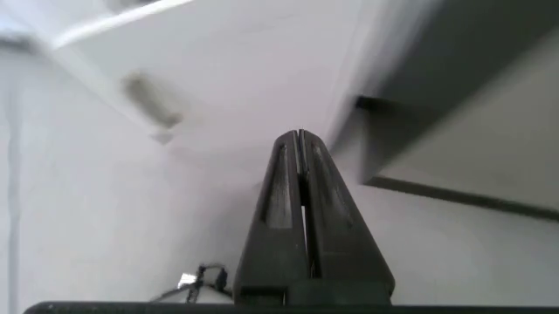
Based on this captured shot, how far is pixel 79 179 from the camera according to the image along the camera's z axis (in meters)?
1.12

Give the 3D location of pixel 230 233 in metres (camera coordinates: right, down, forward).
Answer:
(-0.167, 0.279, 1.023)

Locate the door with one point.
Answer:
(244, 78)

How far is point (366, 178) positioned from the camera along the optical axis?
992mm

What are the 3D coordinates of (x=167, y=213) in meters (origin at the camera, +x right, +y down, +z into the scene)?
(-0.406, 0.216, 1.062)

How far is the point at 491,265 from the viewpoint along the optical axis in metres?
0.92

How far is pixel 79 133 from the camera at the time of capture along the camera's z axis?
1.17 metres

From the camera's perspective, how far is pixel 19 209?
1121 mm

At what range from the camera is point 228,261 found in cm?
100.4

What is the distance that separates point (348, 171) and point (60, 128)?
116.8cm

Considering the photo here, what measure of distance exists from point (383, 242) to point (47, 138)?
4.493 feet

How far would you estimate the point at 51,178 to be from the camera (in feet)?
3.73

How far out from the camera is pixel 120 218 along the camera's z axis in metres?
1.08

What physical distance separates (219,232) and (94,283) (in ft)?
1.64

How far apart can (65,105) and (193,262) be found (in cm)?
85.7
